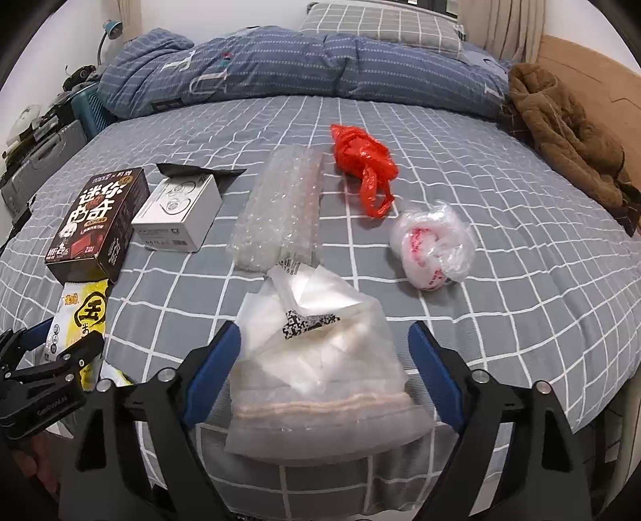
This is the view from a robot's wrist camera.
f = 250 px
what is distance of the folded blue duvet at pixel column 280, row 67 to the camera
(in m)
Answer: 0.542 m
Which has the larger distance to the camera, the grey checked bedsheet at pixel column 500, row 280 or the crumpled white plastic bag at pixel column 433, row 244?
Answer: the grey checked bedsheet
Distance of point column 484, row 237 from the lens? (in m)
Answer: 0.229 m
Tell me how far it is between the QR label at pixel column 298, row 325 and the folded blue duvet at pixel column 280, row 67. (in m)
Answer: 0.739 m
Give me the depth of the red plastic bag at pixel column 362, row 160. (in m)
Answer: 0.202 m
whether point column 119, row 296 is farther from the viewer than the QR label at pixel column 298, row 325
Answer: yes
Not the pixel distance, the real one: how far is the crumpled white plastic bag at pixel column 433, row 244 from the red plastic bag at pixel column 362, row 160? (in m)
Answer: 0.098 m
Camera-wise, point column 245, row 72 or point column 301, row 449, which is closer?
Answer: point column 301, row 449
